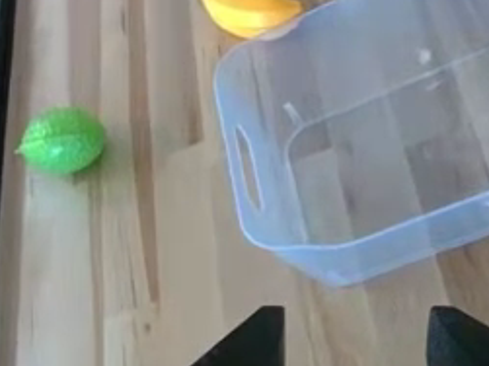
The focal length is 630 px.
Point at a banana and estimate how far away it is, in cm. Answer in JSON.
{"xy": [248, 10], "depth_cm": 45.9}
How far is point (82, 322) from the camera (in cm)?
41.2
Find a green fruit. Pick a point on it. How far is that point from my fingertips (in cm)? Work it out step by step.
Where the fingertips would meet: pixel (369, 340), depth ≈ 11.0 cm
Green fruit: pixel (65, 135), depth ≈ 45.0 cm
Ahead = object depth − fingertip depth = 45.0 − 11.0 = 34.0 cm
Right of the fingertips ≈ -18.6 cm
Down from the fingertips ≈ -8.7 cm
Straight-line distance = √(ahead² + right² + down²) = √(34.0² + (-18.6)² + (-8.7)²) = 39.7 cm
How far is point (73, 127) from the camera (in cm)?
45.3
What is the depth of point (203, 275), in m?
0.40
